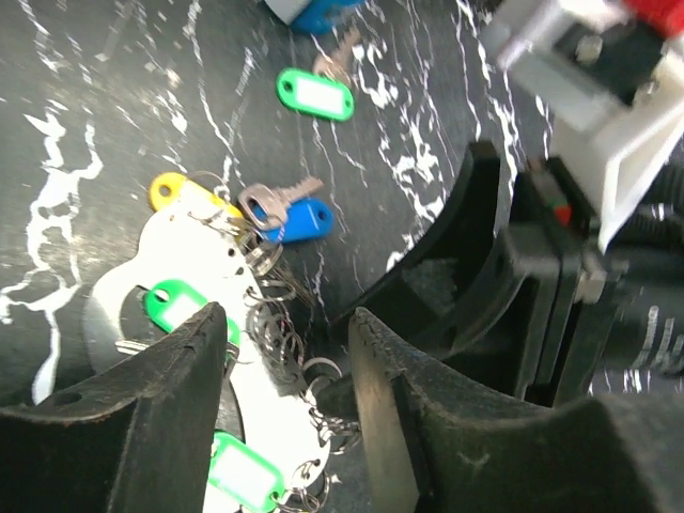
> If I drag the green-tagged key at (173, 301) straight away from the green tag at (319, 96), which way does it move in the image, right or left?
Left.
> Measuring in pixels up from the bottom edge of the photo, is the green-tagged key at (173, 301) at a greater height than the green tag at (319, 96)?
No.
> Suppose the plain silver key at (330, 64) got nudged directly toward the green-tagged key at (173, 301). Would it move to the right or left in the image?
Left.
